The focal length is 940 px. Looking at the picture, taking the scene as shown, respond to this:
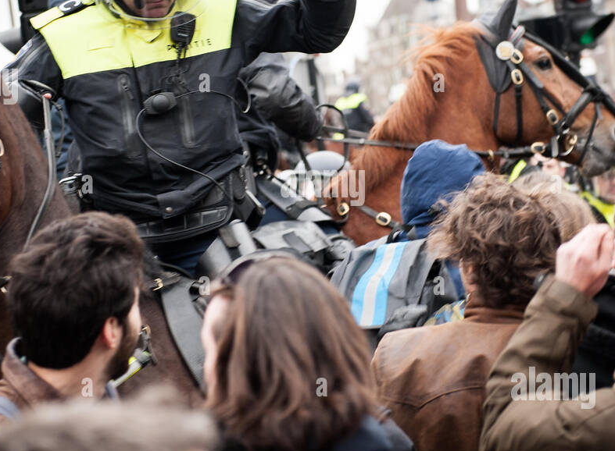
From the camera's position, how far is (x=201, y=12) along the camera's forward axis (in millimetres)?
3893

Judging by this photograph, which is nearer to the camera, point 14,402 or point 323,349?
point 323,349

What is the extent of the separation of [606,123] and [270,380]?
15.5ft

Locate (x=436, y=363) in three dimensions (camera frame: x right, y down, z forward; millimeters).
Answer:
(393, 420, 2851)

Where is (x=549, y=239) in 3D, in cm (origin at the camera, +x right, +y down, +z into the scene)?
(76, 4, 291)

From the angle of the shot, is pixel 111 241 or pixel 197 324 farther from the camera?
pixel 197 324

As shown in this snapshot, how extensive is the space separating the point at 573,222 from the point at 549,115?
2.89 meters

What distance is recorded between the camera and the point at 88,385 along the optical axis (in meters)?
2.59

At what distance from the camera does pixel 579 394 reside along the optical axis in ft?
8.65

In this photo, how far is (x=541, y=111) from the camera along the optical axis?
580 cm

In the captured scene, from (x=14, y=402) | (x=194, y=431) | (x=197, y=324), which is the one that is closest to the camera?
(x=194, y=431)

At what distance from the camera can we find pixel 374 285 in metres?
3.71

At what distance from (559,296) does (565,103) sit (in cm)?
361

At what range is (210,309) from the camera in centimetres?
216

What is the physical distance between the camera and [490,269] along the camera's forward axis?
2.89 metres

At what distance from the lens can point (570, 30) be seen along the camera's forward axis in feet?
29.0

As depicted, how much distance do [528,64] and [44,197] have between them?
335 centimetres

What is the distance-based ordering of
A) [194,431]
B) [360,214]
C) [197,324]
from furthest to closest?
[360,214], [197,324], [194,431]

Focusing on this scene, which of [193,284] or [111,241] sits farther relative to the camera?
[193,284]

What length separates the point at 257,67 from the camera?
6065mm

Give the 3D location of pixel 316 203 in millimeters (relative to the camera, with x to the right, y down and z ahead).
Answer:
(49, -127, 5347)

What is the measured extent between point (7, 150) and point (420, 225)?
1768 mm

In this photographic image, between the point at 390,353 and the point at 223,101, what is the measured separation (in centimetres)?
146
